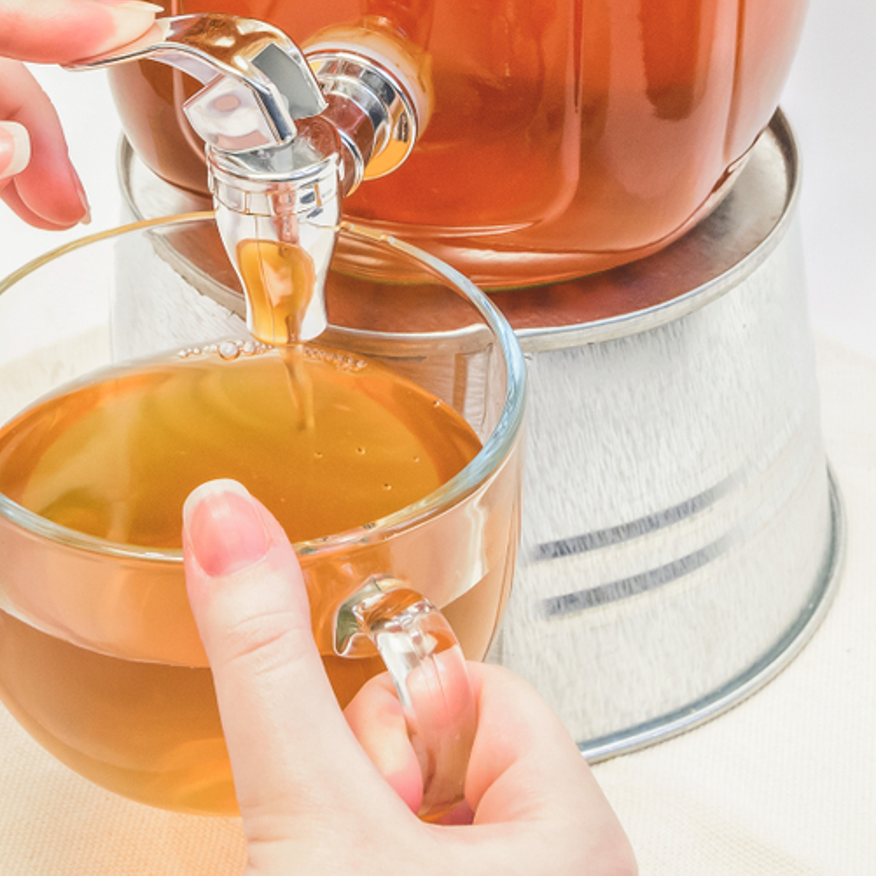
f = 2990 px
The camera sees the spigot at a depth of 22.3 inches.
Measured in 3D, the distance from the glass cup at (x=130, y=602) to the tap lever at (x=229, y=77) is 3.9 inches.
